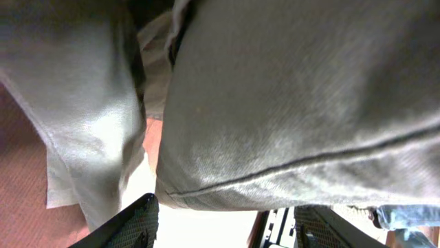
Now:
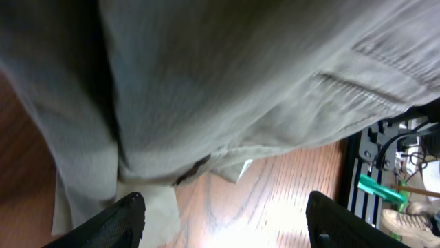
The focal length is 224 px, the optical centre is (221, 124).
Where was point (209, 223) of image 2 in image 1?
hidden
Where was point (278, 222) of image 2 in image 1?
[208, 214]
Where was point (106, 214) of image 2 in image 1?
on the gripper
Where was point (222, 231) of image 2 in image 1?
hidden
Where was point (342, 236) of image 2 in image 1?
on the gripper
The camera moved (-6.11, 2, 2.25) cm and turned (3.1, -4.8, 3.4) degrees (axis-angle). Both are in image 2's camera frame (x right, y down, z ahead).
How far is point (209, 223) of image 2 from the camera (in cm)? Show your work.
In image 1: hidden, so can't triangulate
Depth by eye ≈ 27.8 cm
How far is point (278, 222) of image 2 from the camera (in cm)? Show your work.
In image 1: (208, 214)
Lens distortion: small
Without the rotation = (208, 214) rotated by (-3.1, 4.8, -3.4) degrees = (233, 228)
Disparity in x = 233 - 278 = -45 px
Pixels from centre = 233 - 221 = 12 px
Depth = (focal length * move right - pixels from centre * move ahead) / disparity = (224 * (-6.11) - 12 * 2.25) / (-45) = (-1368.64 - 27) / (-45) = -1395.64 / (-45) = 31.0 cm
